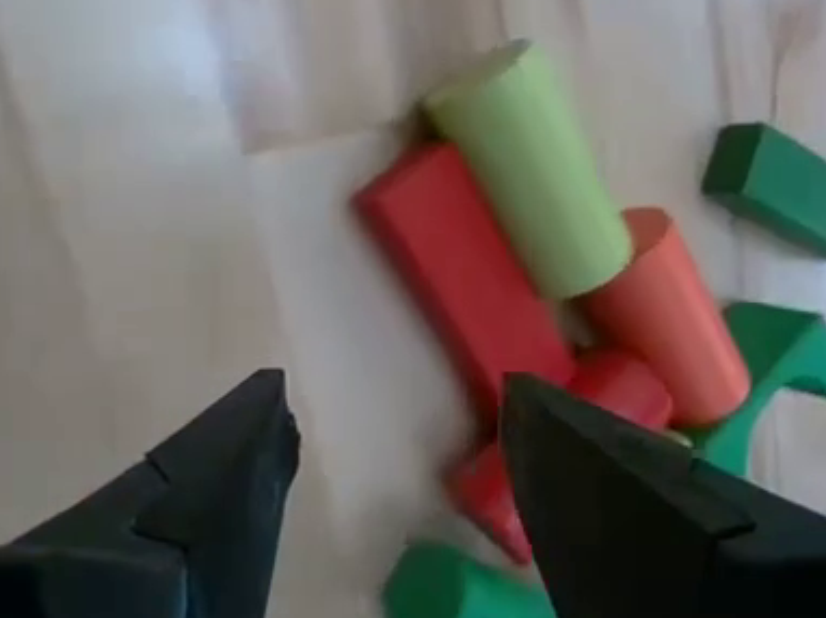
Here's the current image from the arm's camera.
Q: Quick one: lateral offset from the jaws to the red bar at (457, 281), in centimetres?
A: right: 2 cm
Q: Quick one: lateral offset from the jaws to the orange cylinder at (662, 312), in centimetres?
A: right: 8 cm
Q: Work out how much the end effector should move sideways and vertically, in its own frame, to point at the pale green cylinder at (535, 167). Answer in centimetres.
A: right: 4 cm; up: 2 cm
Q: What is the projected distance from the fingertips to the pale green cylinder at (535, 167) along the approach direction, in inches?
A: 3 in
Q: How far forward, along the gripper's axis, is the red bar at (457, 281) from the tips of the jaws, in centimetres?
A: 7 cm
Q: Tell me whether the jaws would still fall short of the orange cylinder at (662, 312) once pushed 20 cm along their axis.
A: no
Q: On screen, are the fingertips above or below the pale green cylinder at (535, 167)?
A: below
